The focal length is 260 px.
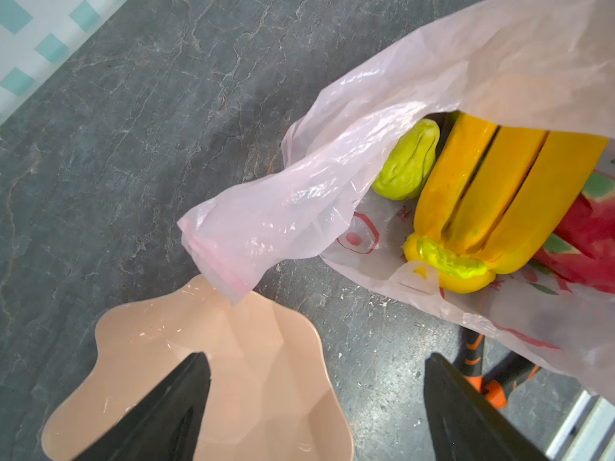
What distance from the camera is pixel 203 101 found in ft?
1.062

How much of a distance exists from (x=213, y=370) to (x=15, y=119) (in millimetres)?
380

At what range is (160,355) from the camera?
0.272 metres

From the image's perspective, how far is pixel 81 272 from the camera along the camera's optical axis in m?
0.306

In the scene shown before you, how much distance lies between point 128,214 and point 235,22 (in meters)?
0.266

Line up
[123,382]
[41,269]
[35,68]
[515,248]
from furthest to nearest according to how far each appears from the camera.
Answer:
[35,68] > [41,269] > [123,382] > [515,248]

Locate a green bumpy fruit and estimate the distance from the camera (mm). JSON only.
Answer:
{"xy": [408, 163], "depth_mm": 239}

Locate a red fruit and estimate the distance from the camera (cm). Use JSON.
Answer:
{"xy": [611, 239], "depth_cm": 20.4}

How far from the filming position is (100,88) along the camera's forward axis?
330 mm

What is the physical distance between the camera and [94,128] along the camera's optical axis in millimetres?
324

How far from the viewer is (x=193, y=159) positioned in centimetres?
31.6

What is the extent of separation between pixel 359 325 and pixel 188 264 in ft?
0.677

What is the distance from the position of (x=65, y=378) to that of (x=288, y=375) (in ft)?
0.811

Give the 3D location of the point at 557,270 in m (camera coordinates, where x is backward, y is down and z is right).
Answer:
(-0.247, 0.036, 0.245)

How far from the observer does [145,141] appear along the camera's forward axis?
1.050ft

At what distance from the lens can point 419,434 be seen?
0.275 m

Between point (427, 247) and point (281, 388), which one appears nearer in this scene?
point (427, 247)

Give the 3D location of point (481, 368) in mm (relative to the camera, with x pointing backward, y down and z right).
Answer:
(-266, 133, 180)

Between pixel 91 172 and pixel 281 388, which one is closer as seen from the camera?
pixel 281 388
